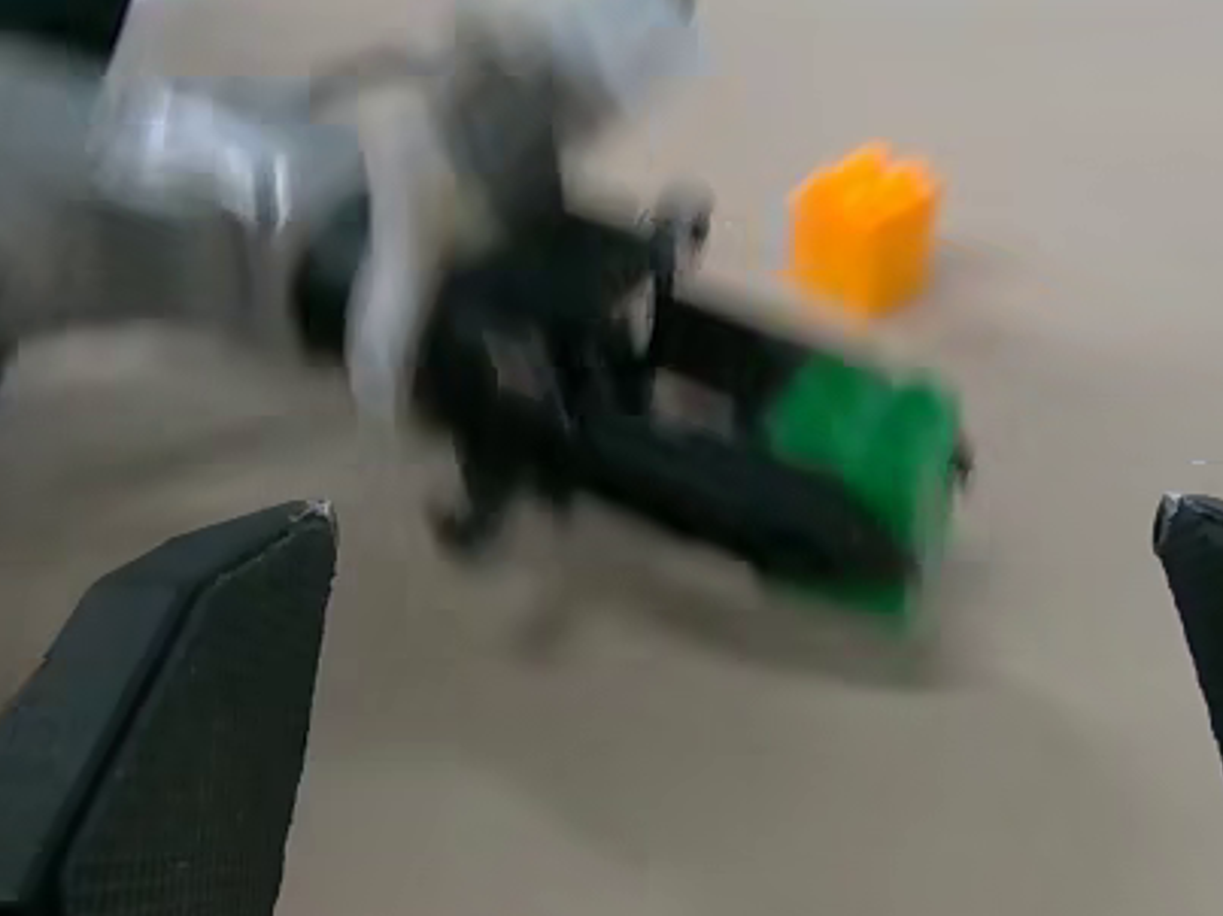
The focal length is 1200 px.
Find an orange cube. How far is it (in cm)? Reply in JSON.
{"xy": [863, 210], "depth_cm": 35.6}
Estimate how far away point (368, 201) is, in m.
0.265
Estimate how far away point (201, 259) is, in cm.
27.1
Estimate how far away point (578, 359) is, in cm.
25.9
